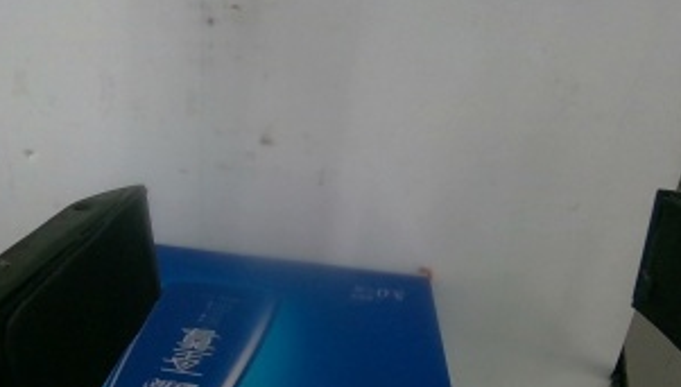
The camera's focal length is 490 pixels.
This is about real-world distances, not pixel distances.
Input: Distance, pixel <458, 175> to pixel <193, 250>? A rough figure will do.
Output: About 178 millimetres.
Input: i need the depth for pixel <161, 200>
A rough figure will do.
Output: I'd estimate 318 millimetres.
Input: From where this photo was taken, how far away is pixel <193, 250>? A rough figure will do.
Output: Approximately 327 millimetres.
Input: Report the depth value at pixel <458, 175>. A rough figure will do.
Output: The camera is 303 millimetres from pixel <458, 175>.
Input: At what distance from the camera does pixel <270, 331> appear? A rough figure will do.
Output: Roughly 253 millimetres.
